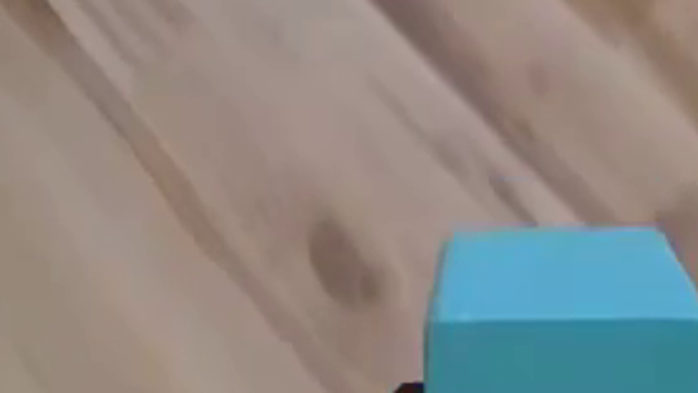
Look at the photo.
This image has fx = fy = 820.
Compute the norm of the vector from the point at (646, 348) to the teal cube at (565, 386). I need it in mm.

9 mm

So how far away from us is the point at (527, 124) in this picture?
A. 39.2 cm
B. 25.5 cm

B

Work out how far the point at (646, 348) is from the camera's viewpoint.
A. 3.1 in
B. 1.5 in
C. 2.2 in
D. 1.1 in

A

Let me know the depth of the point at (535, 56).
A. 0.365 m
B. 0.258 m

B

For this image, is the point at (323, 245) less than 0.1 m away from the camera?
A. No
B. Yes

A

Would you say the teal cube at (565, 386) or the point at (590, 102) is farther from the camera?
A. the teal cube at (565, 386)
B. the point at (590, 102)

B

